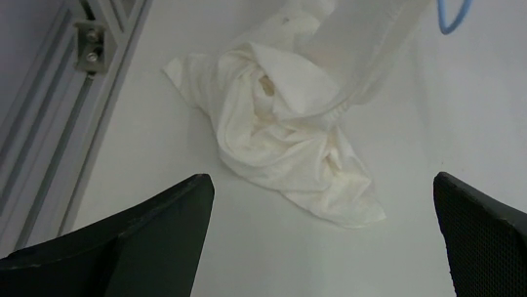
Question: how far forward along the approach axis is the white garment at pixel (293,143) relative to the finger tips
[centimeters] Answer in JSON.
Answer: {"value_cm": 17.3}

